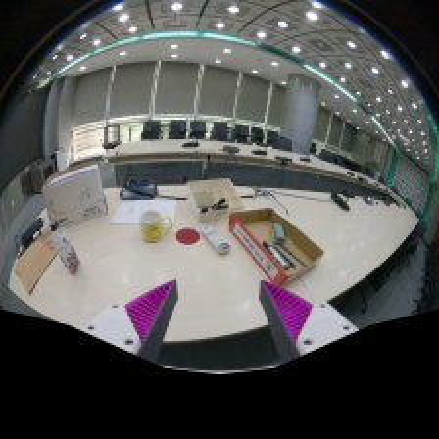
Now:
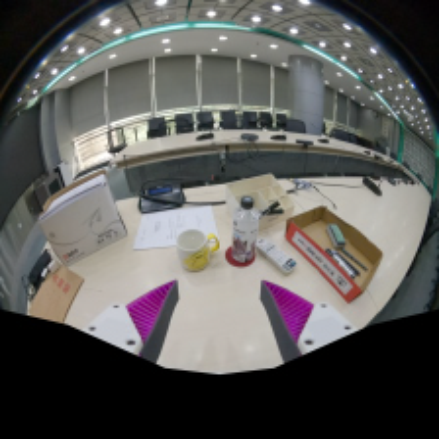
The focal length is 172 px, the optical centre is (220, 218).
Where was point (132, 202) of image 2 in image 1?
[115, 191]
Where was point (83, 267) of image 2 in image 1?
[69, 233]
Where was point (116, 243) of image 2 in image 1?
[98, 219]
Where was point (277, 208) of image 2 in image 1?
[223, 204]
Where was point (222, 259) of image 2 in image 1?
[172, 237]
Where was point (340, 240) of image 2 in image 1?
[279, 236]
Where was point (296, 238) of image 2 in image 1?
[236, 228]
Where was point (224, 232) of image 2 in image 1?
[180, 219]
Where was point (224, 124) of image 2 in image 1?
[215, 135]
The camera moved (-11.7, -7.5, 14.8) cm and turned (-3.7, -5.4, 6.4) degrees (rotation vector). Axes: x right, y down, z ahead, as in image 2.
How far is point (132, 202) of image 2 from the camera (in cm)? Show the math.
Match in image 1: (115, 191)
Lens distortion: too large to triangulate
Estimated depth: about 76.0 cm
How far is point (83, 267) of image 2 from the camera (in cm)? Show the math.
Match in image 1: (69, 233)
Lens distortion: too large to triangulate
Estimated depth: about 43.8 cm
